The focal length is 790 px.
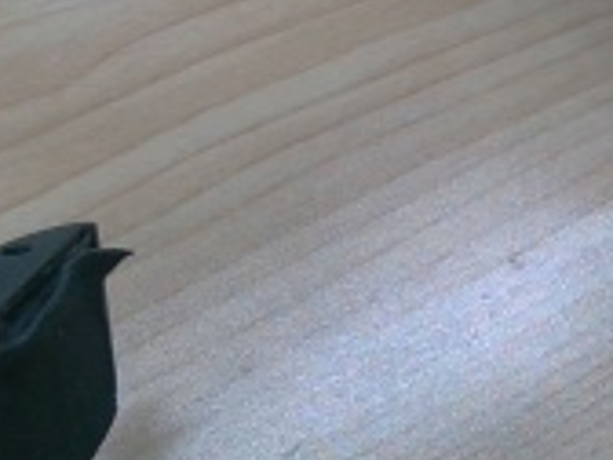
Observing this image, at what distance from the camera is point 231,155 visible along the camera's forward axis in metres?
0.147

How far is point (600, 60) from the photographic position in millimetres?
163

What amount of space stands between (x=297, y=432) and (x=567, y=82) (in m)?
0.091

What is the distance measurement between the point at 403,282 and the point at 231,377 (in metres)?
0.033

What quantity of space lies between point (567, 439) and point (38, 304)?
0.267ft

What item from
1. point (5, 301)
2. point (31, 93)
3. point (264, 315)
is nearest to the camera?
point (5, 301)

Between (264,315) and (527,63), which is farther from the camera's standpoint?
(527,63)

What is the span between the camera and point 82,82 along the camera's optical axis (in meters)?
0.154

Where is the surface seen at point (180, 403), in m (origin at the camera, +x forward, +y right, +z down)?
(0.122, -0.019, 0.027)

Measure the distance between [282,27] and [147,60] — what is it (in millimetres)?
28

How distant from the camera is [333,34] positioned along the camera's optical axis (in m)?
0.164

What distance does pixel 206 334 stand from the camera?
0.128m

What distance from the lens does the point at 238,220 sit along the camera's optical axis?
0.139 meters

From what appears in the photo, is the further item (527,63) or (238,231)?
(527,63)

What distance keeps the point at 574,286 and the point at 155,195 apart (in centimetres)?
7.5

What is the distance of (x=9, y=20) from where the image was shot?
162 millimetres

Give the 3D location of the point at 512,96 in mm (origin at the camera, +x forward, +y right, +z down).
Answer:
(157, 41, -26)

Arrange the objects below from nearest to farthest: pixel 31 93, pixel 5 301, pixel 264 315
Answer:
pixel 5 301 < pixel 264 315 < pixel 31 93

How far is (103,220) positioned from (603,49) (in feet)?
0.351

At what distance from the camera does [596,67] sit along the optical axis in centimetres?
16.2

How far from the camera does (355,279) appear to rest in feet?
0.439

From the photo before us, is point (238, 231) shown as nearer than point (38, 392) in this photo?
No

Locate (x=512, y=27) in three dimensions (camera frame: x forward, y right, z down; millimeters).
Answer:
(167, 44, -43)
